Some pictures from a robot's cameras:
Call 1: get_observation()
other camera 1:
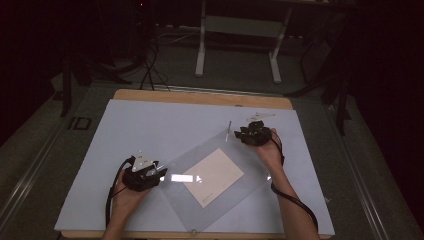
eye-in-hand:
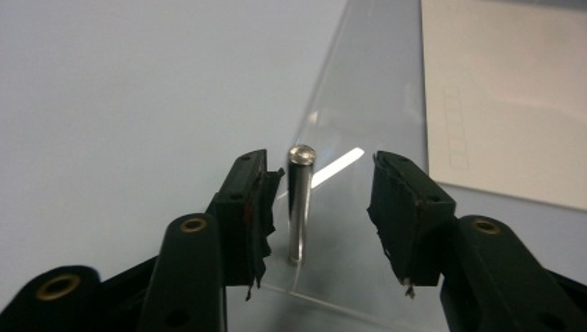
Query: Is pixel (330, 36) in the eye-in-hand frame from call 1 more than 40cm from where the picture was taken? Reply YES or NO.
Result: NO
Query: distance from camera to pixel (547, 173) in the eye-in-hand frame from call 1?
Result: roughly 14.6cm
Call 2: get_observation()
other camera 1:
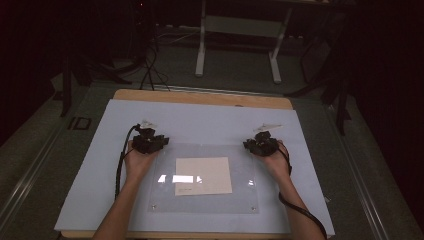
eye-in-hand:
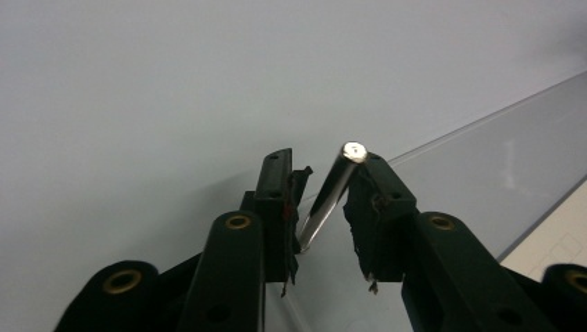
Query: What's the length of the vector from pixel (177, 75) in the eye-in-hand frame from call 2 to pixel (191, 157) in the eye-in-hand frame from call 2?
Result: roughly 5.2cm
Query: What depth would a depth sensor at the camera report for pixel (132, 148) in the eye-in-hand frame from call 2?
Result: roughly 13.3cm
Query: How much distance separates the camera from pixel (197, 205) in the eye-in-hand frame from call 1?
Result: roughly 13.4cm
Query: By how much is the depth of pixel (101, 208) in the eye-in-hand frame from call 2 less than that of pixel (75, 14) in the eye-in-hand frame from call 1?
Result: 10.4cm
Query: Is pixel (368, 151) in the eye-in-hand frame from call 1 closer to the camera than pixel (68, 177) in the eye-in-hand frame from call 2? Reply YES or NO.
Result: NO
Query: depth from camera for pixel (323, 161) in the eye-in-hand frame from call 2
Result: roughly 14.7cm
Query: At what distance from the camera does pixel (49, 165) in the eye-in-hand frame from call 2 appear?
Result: roughly 12.3cm
